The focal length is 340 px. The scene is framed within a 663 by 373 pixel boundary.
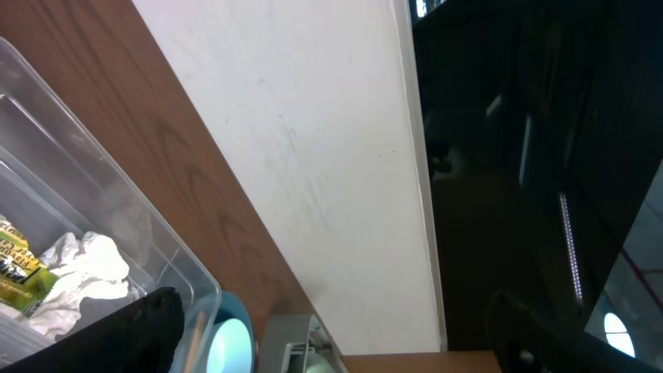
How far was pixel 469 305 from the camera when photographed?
3.240 ft

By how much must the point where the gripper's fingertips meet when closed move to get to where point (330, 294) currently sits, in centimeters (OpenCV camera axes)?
(-0.7, 27.7, 88.1)

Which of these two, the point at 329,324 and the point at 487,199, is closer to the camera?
the point at 487,199

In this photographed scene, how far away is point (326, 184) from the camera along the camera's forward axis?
2.293 ft

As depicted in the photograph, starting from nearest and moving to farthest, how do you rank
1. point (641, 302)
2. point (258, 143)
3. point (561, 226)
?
point (258, 143) < point (561, 226) < point (641, 302)

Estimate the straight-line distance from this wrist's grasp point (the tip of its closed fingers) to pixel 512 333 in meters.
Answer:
0.05

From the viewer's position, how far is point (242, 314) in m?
0.56

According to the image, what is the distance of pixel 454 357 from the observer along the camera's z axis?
1.16m

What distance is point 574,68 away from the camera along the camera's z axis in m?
0.53

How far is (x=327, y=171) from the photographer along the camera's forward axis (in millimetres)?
676

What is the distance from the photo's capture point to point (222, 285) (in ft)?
1.95

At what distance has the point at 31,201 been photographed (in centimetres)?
30.8

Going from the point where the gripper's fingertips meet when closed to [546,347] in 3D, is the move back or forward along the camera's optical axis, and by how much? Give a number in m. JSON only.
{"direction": "back", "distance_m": 0.027}

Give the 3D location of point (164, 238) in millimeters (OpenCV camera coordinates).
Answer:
(-177, 53, 349)

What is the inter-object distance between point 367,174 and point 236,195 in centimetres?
27.1

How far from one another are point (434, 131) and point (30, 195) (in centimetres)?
56.7

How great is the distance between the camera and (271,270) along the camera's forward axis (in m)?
0.79

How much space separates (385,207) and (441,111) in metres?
0.24

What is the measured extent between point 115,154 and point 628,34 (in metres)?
0.74

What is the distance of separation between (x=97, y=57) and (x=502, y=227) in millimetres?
813

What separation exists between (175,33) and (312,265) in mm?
607

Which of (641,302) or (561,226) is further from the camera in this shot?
(641,302)

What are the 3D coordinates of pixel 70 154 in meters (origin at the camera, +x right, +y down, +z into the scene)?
(-0.225, -0.028, 0.285)

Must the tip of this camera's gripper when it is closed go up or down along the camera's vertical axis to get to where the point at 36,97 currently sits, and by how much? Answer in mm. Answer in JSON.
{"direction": "up", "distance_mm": 101}

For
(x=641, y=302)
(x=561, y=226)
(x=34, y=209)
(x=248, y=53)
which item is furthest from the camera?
(x=641, y=302)

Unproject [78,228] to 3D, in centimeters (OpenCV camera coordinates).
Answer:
(-26.2, 4.2, 34.2)

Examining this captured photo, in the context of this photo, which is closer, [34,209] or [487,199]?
[34,209]
